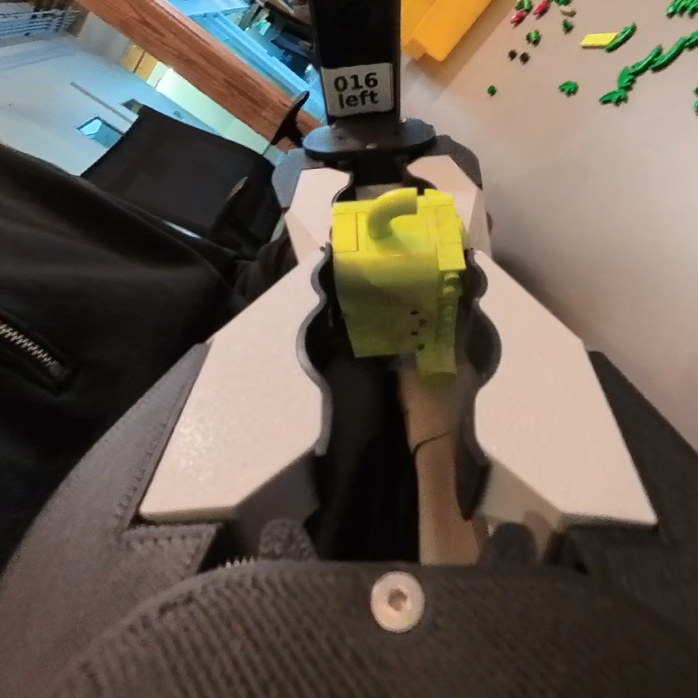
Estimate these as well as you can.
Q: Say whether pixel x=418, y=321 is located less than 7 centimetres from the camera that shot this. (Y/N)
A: N
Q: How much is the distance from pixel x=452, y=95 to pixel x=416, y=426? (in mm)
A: 350 millimetres
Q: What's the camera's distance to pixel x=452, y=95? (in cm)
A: 42.1 centimetres
